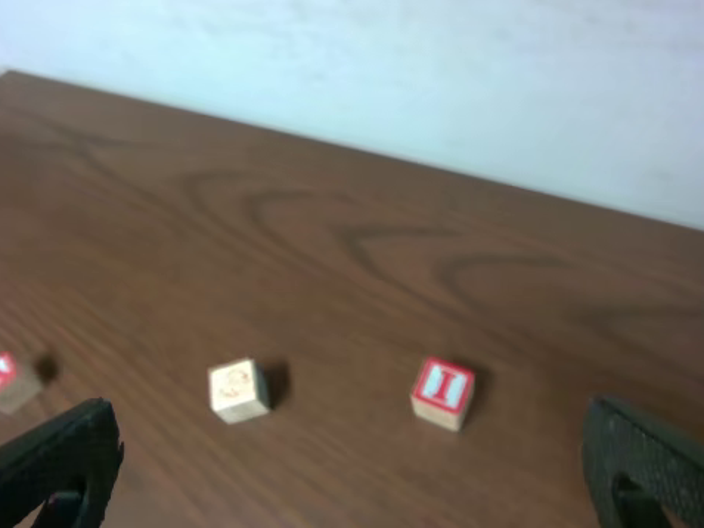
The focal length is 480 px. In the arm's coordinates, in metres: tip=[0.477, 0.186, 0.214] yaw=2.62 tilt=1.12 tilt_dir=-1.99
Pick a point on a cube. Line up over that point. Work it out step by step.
Cube: at (443, 387)
Spot straight below the gripper: below the image
Error right in the image: about 0.023 m
Error up in the image: about 0.089 m
Image right, in the arm's axes = (cos(yaw), sin(yaw)) = (cos(2.62), sin(2.62)) = (-0.867, 0.498)
Image up, in the arm's axes = (-sin(yaw), cos(yaw)) = (-0.498, -0.867)
Move = error right * image right + error up * image up = 0.023 * (-0.867, 0.498) + 0.089 * (-0.498, -0.867) = (-0.064, -0.066) m
New position = tip + move = (0.477, 0.186) + (-0.064, -0.066) = (0.413, 0.120) m
Length of the move = sqrt((-0.064)^2 + (-0.066)^2) = 0.092 m
Lined up to begin with (within 0.02 m)? 0.092 >= 0.02, so no
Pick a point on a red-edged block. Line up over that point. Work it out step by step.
Red-edged block: at (3, 379)
Spot straight below the gripper: below the image
Error right in the image: about -0.298 m
Error up in the image: about 0.122 m
Image right, in the arm's axes = (cos(yaw), sin(yaw)) = (cos(2.62), sin(2.62)) = (-0.867, 0.498)
Image up, in the arm's axes = (-sin(yaw), cos(yaw)) = (-0.498, -0.867)
Move = error right * image right + error up * image up = -0.298 * (-0.867, 0.498) + 0.122 * (-0.498, -0.867) = (0.198, -0.254) m
New position = tip + move = (0.477, 0.186) + (0.198, -0.254) = (0.675, -0.068) m
Length of the move = sqrt(0.198^2 + (-0.254)^2) = 0.322 m
Lined up to begin with (within 0.02 m)? 0.322 >= 0.02, so no
